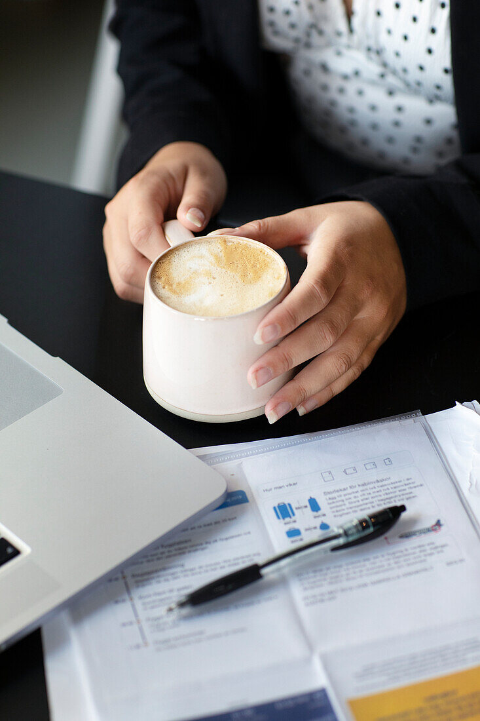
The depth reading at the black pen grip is 18.6 in.
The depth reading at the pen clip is 19.5 in.
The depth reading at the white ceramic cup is 20.2 in.
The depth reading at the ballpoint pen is 19.4 in.
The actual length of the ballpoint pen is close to 5.3 in.
